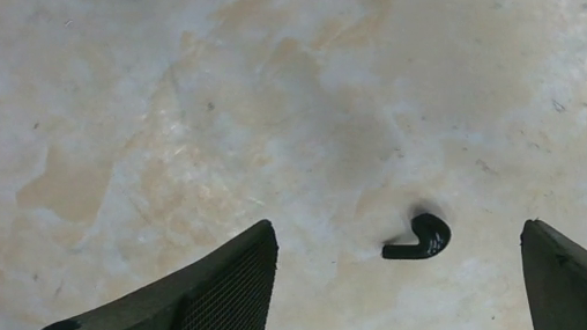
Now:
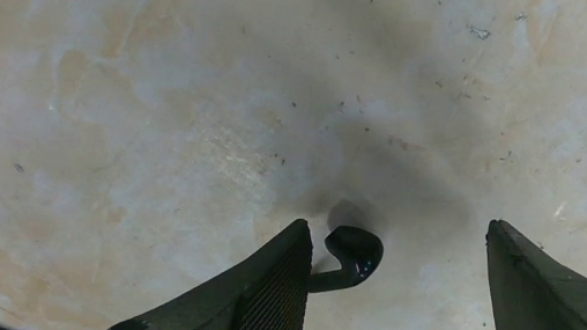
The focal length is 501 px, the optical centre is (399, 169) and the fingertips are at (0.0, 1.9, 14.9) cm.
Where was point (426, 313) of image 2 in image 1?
[455, 298]
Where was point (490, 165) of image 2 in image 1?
[536, 197]
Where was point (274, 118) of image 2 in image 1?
[406, 123]
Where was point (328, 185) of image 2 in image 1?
[424, 182]
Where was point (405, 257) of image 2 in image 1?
[456, 249]
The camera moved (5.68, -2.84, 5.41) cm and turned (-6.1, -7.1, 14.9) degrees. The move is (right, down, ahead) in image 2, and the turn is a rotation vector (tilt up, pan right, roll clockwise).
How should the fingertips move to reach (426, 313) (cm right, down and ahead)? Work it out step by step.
Match in image 1: (455, 298)
Lens distortion: small
Without the rotation = (455, 298) rotated by (6.1, 7.1, -14.9) degrees = (542, 219)
Shift in x = 542 - 426 = 116 px
Pixels from centre = 542 - 399 = 143 px
Depth = (focal length · move right - pixels from centre · move ahead) / shift = (501 · 5.68 - 143 · 5.41) / 116 = (2845.68 - 773.63) / 116 = 2072.05 / 116 = 17.9 cm
Right of the camera = (x - centre x) · depth / focal length = (426 - 399) · 17.9 / 501 = 1.0 cm
Down from the camera = (y - centre y) · depth / focal length = (313 - 169) · 17.9 / 501 = 5.1 cm
Offset = (right, down, depth) - fingertips = (1.0, 5.1, 17.9) - (0.0, 1.9, 14.9) = (1.0, 3.2, 3.0) cm
Between the fingers? no
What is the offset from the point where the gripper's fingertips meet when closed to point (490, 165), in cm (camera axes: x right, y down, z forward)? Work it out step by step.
Match in image 1: (536, 197)
Lens distortion: small
Without the rotation = (536, 197) rotated by (6.1, 7.1, -14.9) degrees = (601, 98)
Shift in x = 601 - 490 = 111 px
Pixels from centre = 601 - 399 = 202 px
Depth = (focal length · move right - pixels from centre · move ahead) / shift = (501 · 5.68 - 202 · 5.41) / 111 = (2845.68 - 1092.82) / 111 = 1752.86 / 111 = 15.8 cm
Right of the camera = (x - centre x) · depth / focal length = (490 - 399) · 15.8 / 501 = 2.9 cm
Down from the camera = (y - centre y) · depth / focal length = (165 - 169) · 15.8 / 501 = -0.1 cm
Offset = (right, down, depth) - fingertips = (2.9, -0.1, 15.8) - (0.0, 1.9, 14.9) = (2.9, -2.0, 0.9) cm
Between the fingers? no
